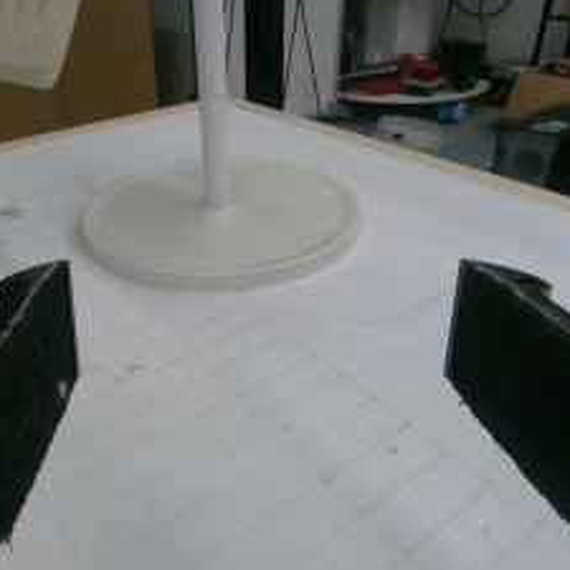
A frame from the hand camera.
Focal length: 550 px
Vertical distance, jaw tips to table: 11.7 cm.
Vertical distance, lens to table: 18.1 cm.
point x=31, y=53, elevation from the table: 14.6 cm.
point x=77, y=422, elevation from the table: 0.0 cm.
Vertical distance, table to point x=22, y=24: 15.7 cm.
